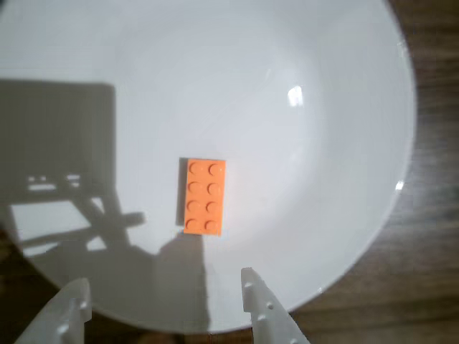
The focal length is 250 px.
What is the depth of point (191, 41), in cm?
12.9
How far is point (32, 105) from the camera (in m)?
0.12
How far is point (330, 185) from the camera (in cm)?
12.1
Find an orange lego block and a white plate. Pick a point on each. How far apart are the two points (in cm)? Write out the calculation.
Orange lego block: pixel (205, 196), depth ~ 12.2 cm
White plate: pixel (315, 135), depth ~ 12.6 cm
Gap in the image plane ~ 6.3 cm
Depth gap = 12.6 - 12.2 = 0.4 cm
Distance = sqrt(gap in the image plane**2 + depth gap**2) = sqrt(6.3**2 + 0.4**2) = 6.3 cm
